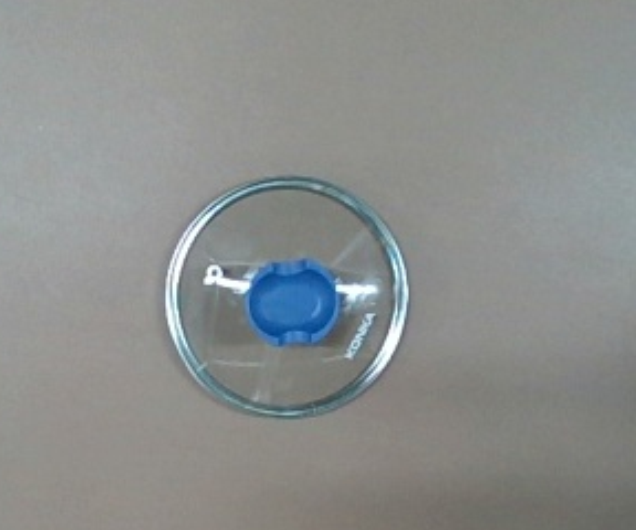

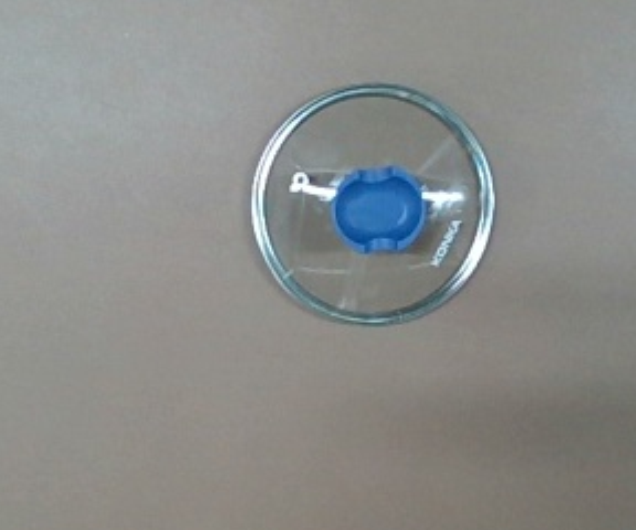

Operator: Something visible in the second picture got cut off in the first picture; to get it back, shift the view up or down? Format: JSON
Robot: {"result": "down"}
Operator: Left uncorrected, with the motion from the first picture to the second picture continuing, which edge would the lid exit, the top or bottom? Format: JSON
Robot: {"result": "top"}
